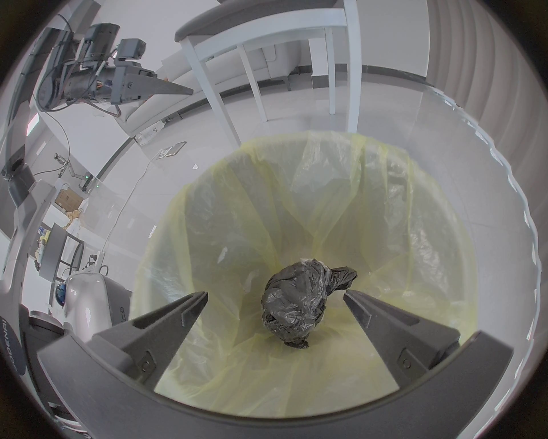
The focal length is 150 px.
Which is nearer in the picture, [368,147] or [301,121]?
[368,147]

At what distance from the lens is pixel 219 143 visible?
26.44 inches

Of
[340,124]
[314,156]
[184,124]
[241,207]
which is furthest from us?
[184,124]

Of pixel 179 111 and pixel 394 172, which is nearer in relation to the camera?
pixel 394 172

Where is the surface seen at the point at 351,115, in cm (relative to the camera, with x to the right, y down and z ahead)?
(18.9, -25.2, 28.5)

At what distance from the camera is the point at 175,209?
0.112 m

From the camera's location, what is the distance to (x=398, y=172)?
85mm

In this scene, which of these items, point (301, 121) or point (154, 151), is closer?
point (301, 121)

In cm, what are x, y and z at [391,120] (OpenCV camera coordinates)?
(54.2, -45.8, 48.2)

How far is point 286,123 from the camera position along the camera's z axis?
61.7 centimetres

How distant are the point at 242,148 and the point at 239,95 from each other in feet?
5.130

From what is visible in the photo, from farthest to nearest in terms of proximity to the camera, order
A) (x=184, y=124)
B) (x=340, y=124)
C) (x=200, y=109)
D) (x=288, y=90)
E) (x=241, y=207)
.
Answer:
(x=200, y=109), (x=184, y=124), (x=288, y=90), (x=340, y=124), (x=241, y=207)

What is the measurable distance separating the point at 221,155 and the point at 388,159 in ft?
2.135

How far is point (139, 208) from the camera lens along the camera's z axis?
0.601 m

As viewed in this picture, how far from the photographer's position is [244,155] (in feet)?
0.423

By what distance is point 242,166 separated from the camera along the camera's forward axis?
0.438 ft

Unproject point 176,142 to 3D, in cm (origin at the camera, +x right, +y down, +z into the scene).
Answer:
(-71.6, -57.4, 90.2)

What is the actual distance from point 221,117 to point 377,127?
1.960 feet

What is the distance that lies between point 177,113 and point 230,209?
1.975m

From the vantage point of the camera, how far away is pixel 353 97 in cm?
24.7

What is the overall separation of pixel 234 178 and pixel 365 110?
830 millimetres

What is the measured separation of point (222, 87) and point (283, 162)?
1.372 m

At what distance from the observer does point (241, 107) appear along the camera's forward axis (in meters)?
0.921
